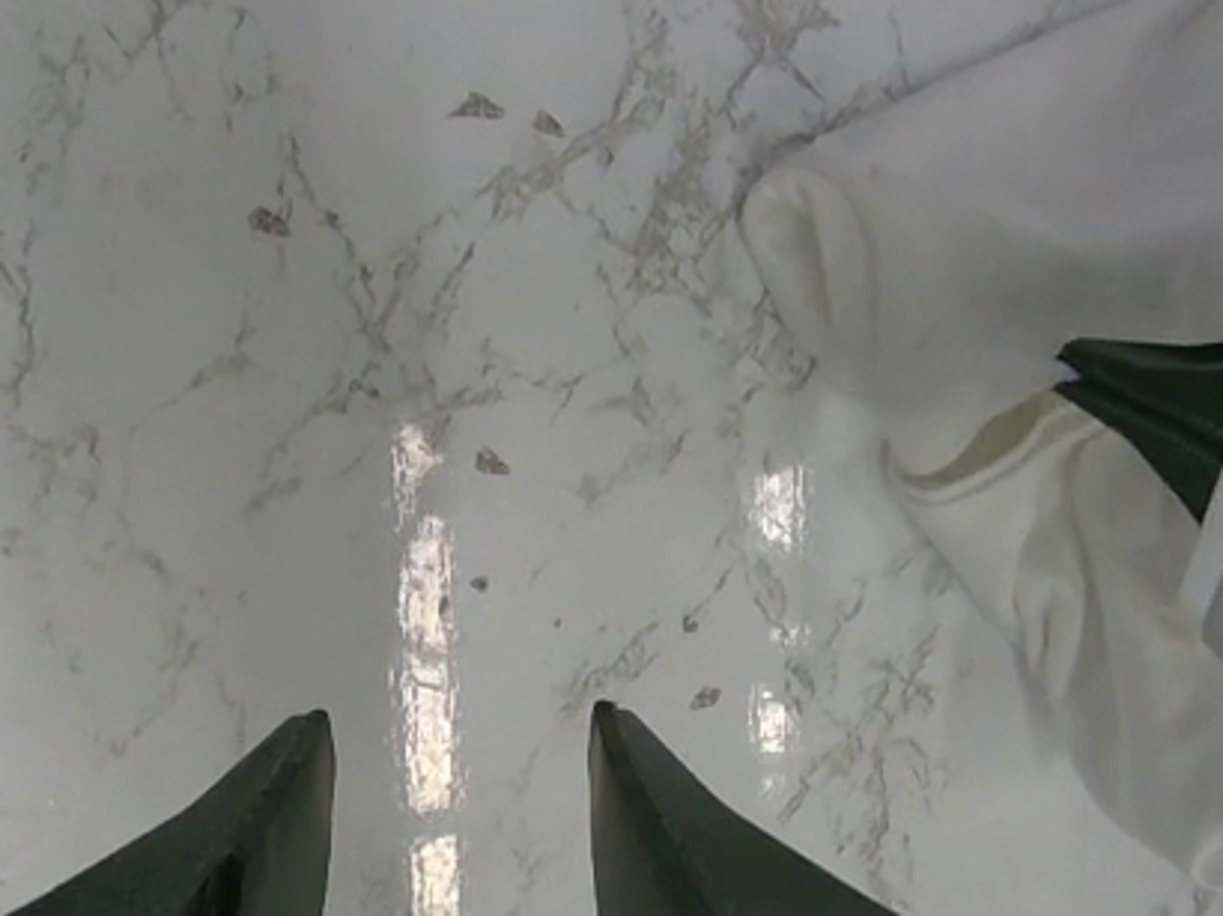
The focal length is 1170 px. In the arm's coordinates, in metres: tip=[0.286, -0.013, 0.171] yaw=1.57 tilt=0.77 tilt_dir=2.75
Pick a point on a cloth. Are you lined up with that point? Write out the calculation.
Cloth: at (1176, 171)
Where the gripper would land if it went straight down: (240, 554)
Gap right in the picture ≈ 0.303 m
Gap up in the picture ≈ 0.110 m
Picture right, in the arm's axes = (cos(yaw), sin(yaw)) = (cos(1.57), sin(1.57)) = (0.001, 1.000)
Picture up, in the arm's axes = (-sin(yaw), cos(yaw)) = (-1.000, 0.001)
Move = gap right × picture right + gap up × picture up = 0.303 × (0.001, 1.000) + 0.110 × (-1.000, 0.001) = (-0.110, 0.303) m
New position = tip + move = (0.286, -0.013) + (-0.110, 0.303) = (0.176, 0.290) m
Length of the move = √((-0.110)² + 0.303²) = 0.322 m
Lined up (within 0.02 m)? 0.322 ≥ 0.02, so no
